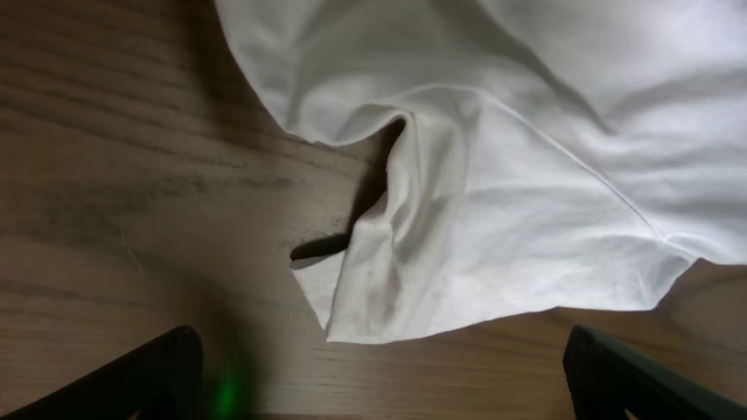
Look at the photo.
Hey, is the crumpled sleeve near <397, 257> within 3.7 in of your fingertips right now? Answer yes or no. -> yes
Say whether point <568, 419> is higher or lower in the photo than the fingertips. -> lower
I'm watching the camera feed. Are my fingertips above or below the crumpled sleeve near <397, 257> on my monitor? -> below
